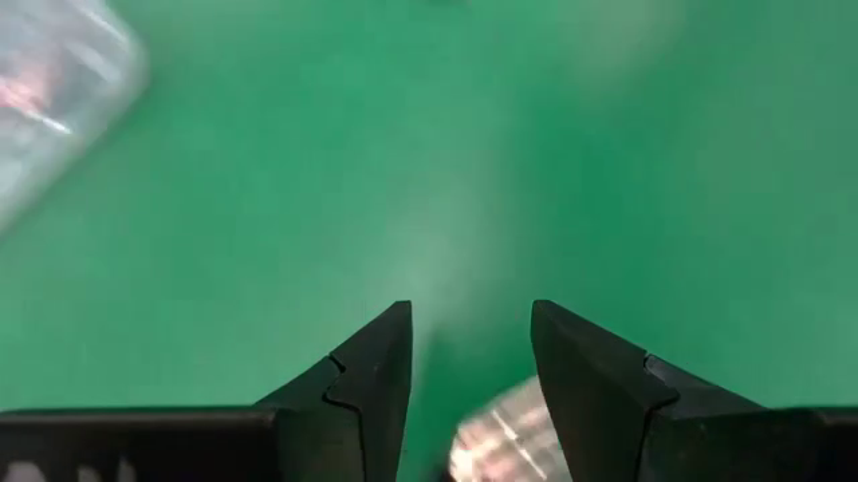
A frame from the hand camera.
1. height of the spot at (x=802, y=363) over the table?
~0.0 cm.
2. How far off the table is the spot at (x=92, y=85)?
~1.7 cm.
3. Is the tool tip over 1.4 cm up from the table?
Yes.
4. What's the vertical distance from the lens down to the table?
~14.0 cm.
